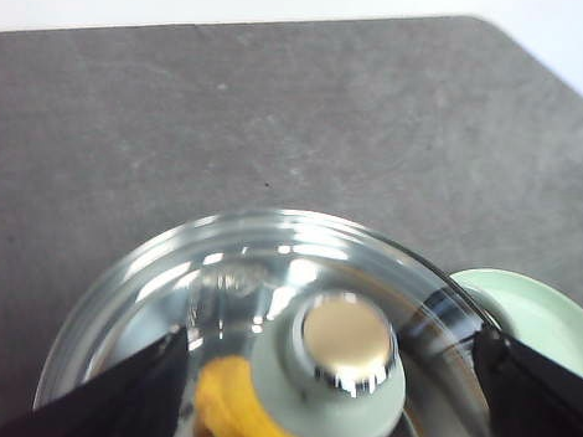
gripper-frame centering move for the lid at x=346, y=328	right by 0.6 cm / down by 4.9 cm
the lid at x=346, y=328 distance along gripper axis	9.1 cm
